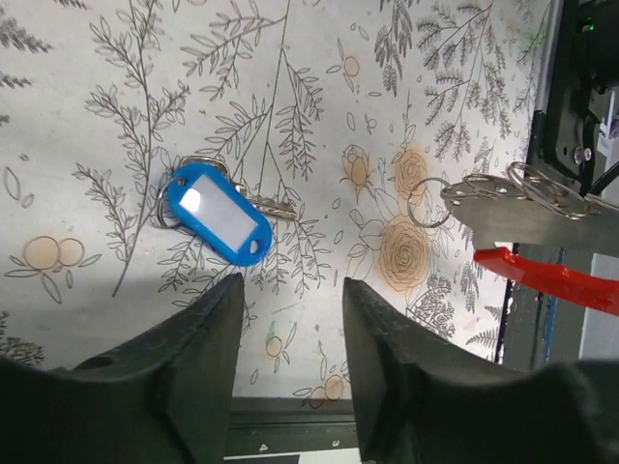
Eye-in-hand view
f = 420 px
**As the camera sees it, how much left or right, up or down, and forward or back does the red strap near (612, 297) need to travel to get to the blue-tagged key near (211, 208)?**
left 16.8 cm, then up 3.7 cm, then back 2.7 cm

**Fingers open to 4 cm. Is the blue-tagged key narrow enough for them? Answer yes or no.**
yes

